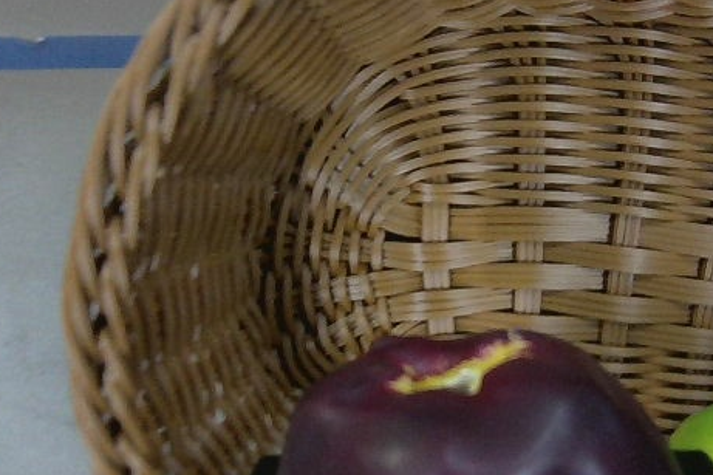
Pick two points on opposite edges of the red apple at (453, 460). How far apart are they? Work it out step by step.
Physical span ≈ 7.3 cm
Edges: (282, 460), (673, 460)
Apparent span = 673 - 282 = 391 px
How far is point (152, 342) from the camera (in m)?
0.18
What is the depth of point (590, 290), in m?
0.24
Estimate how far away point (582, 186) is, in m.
0.23
